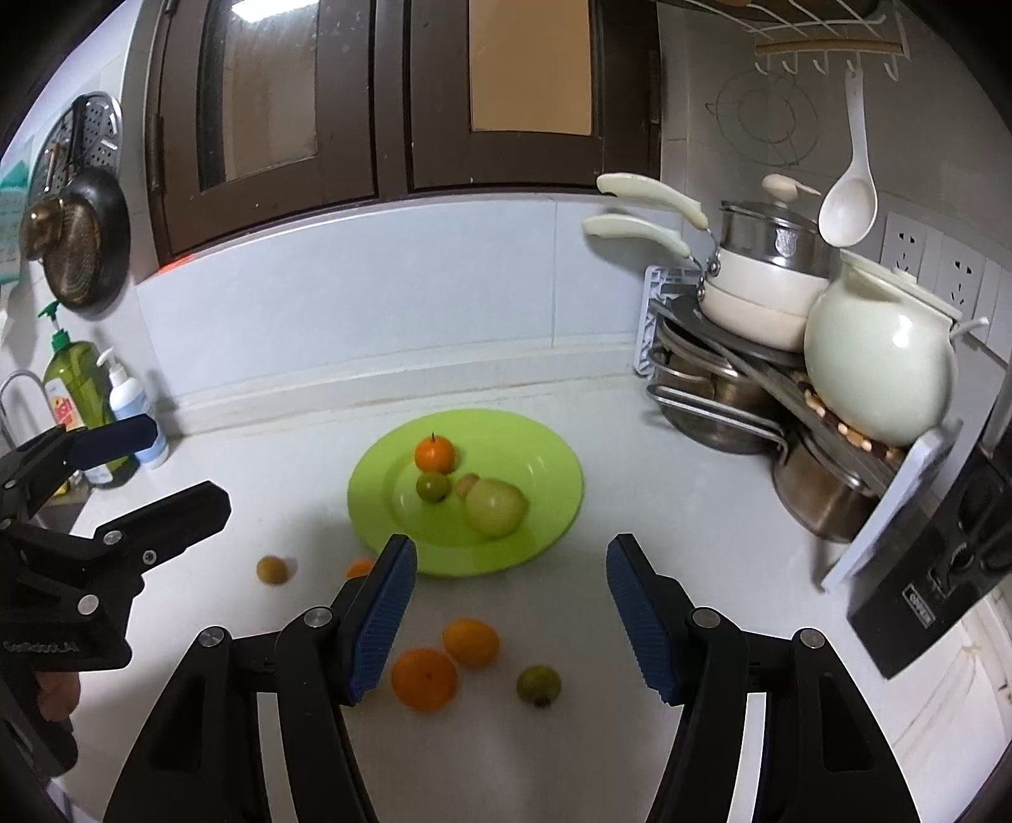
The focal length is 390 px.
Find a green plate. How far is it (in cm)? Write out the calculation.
Location: (557, 482)
Edge pixels: (346, 492), (583, 492)
Size in the image = 583 − 346 = 237 px
Physical size ≈ 21.8 cm
Depth = focal length × physical size / size in the image = 390 × 21.8 / 237 = 35.9 cm
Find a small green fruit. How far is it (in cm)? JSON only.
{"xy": [538, 684], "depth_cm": 20.1}
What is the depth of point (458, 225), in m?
0.403
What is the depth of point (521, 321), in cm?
49.4
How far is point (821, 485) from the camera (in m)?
0.282
